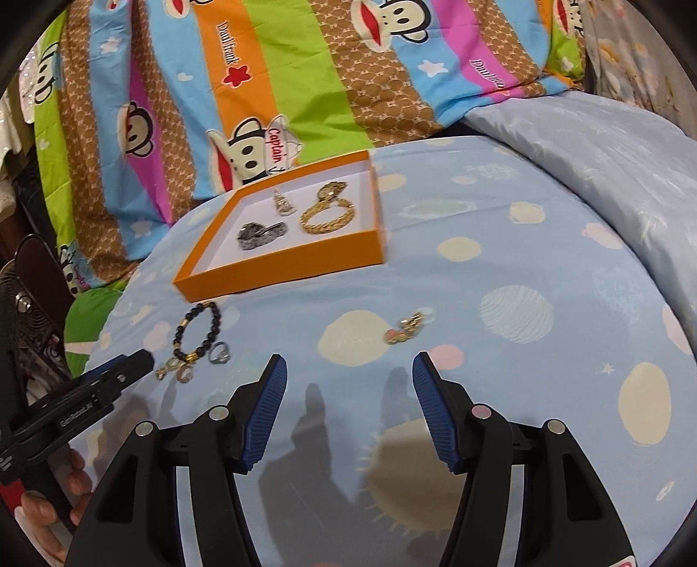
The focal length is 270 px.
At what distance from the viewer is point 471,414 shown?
0.236 ft

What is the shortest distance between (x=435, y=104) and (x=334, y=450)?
53.3 cm

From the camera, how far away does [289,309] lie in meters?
0.201

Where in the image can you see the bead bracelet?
(198, 332)

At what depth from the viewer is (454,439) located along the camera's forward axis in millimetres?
67

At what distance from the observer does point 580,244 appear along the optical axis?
0.524 ft

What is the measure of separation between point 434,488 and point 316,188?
0.353 metres

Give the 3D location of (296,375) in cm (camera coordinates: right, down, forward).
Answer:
(-3.4, 5.1, 16.2)

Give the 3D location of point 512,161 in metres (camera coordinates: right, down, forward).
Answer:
(0.215, -0.175, 0.280)

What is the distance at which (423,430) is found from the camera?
118mm

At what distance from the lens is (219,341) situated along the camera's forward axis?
0.657ft

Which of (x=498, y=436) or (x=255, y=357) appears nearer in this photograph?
(x=498, y=436)

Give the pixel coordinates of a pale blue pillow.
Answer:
(588, 144)

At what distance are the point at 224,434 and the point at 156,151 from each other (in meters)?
0.800

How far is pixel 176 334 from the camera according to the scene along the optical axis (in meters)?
0.221

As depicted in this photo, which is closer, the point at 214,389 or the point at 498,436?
the point at 498,436

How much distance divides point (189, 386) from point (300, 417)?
0.105m

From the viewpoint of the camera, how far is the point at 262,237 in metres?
0.279

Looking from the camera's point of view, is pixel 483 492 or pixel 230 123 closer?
pixel 483 492
